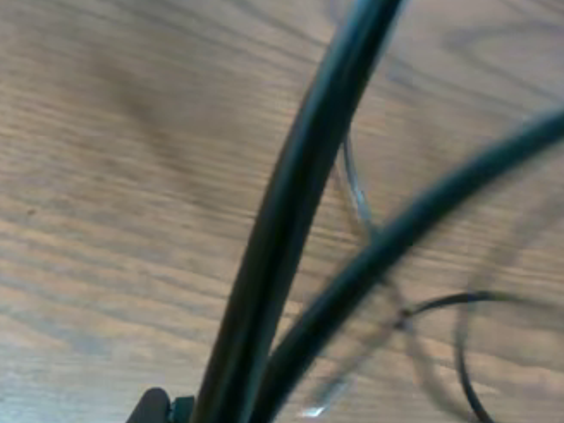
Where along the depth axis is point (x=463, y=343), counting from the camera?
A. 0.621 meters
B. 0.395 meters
B.

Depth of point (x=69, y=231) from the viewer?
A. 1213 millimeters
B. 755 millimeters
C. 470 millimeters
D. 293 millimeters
D.

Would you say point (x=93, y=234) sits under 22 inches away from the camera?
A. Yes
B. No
A.

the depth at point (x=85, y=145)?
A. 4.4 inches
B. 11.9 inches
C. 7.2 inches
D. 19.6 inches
B.

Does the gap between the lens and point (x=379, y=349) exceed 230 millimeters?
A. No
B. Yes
B.

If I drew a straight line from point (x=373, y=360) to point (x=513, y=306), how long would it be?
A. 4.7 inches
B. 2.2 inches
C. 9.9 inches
A.

